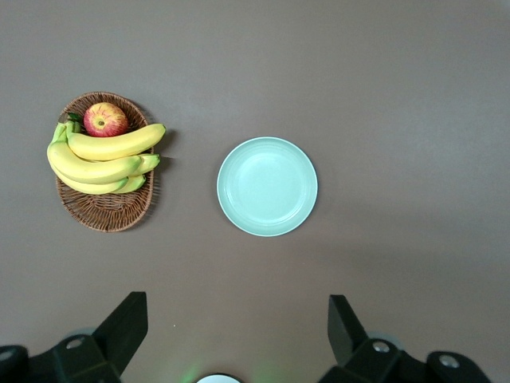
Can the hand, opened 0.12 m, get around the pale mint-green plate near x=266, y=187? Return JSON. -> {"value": false}
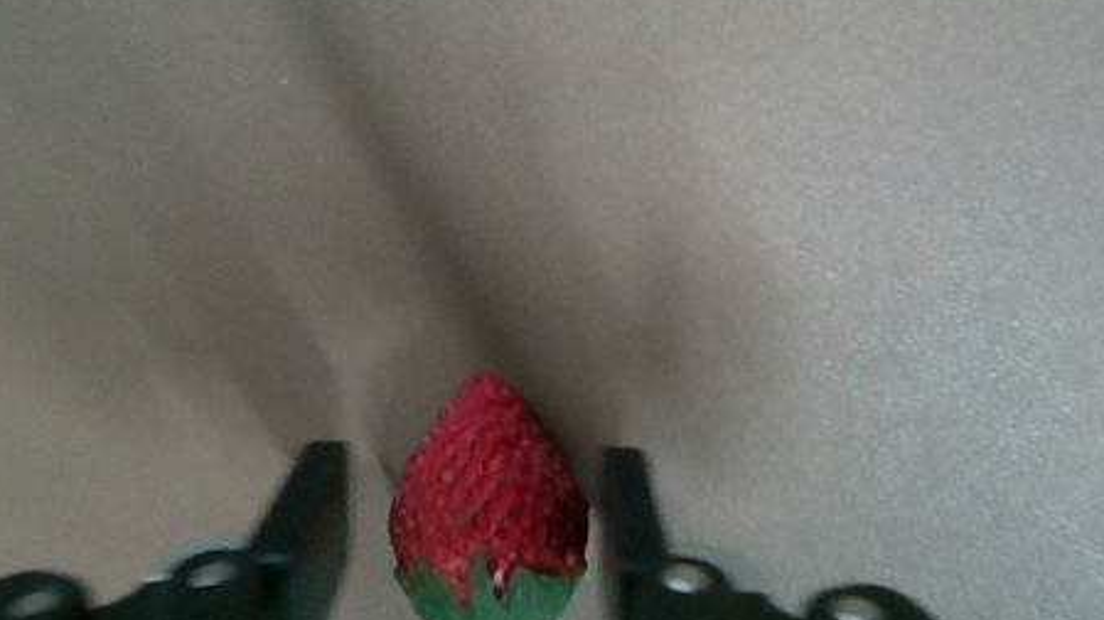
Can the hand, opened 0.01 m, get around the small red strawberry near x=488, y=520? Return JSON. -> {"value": false}
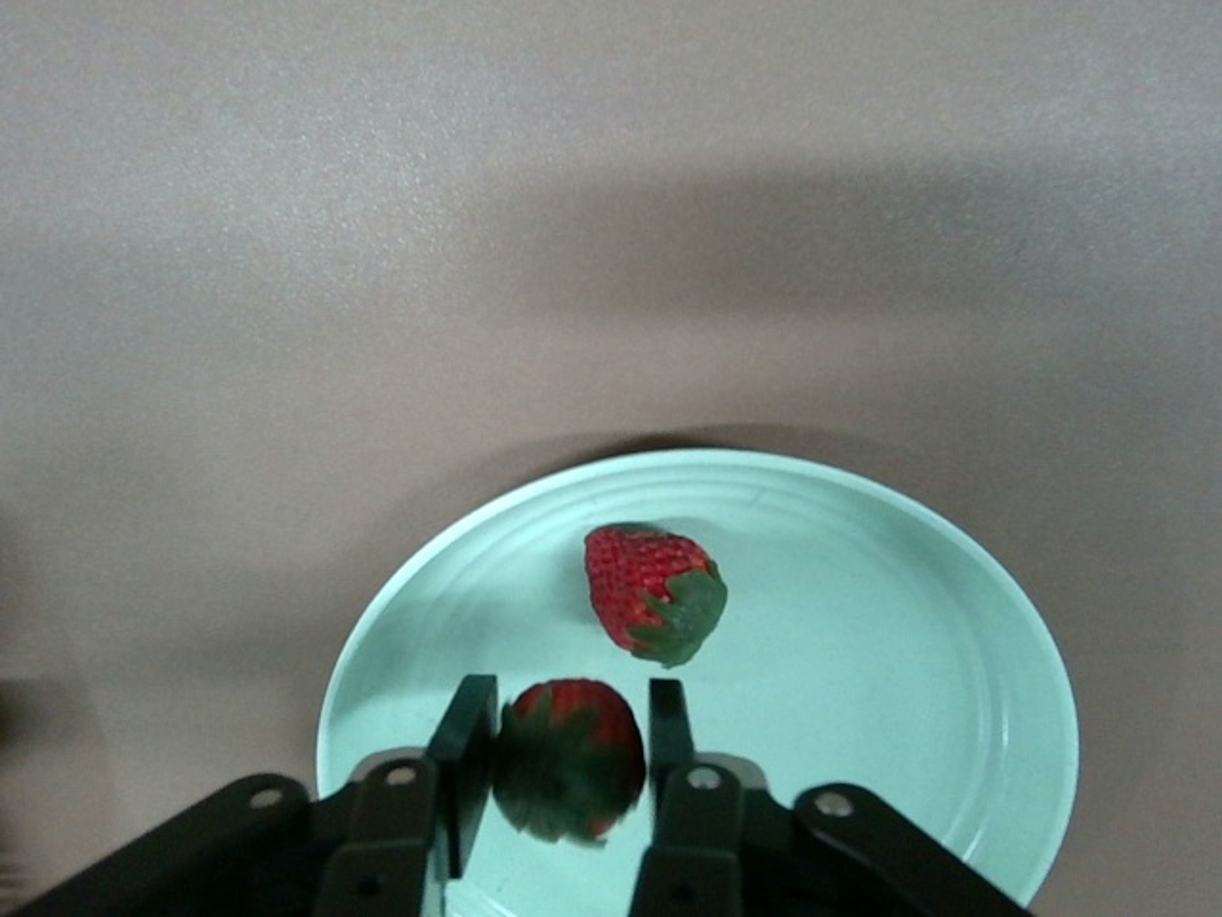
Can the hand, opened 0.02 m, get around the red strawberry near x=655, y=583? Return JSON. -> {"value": false}
